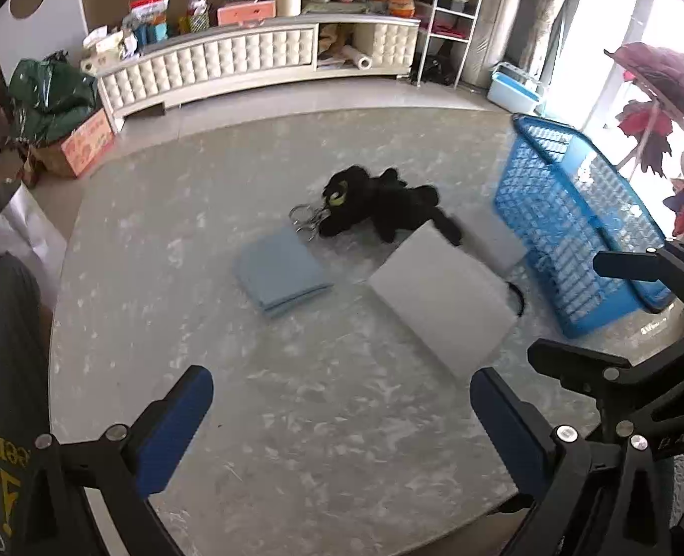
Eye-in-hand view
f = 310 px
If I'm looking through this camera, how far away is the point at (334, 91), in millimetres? Close to 1385 mm.
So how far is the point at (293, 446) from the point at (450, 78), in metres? That's roughly 2.124 m.
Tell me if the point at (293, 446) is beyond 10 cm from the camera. Yes.
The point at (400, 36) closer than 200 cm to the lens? Yes.
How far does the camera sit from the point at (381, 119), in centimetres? 47.2 cm, roughly.
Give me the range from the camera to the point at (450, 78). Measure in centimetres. It's roughly 158.5 cm from the lens.
